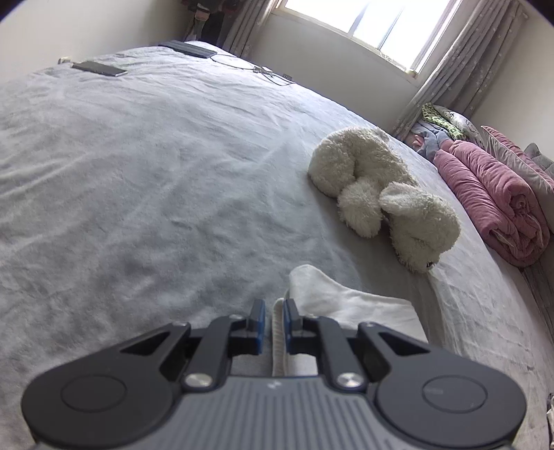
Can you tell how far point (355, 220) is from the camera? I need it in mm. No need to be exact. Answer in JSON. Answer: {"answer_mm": 338}
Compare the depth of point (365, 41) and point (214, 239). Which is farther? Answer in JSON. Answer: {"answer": "point (365, 41)"}
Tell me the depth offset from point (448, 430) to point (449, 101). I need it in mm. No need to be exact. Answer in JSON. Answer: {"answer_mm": 1626}
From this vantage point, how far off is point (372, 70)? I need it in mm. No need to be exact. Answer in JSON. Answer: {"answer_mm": 1760}
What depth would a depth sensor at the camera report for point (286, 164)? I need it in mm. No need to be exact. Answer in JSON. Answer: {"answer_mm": 403}
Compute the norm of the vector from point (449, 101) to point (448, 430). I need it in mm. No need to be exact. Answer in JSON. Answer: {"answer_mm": 2607}
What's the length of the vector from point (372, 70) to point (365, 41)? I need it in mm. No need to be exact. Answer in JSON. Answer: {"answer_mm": 343}
